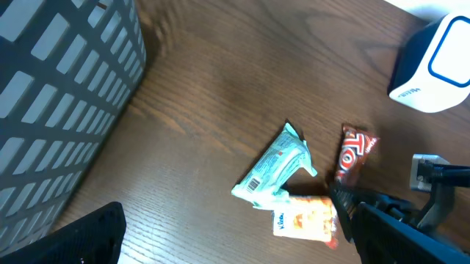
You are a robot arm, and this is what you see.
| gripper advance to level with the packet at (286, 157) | 19.8 cm. |
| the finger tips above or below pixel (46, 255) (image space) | Above. |
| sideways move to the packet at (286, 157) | Right by 6.7 cm. |
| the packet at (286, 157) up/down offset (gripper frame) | Down by 9.6 cm. |
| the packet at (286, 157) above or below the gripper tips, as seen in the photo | Above. |
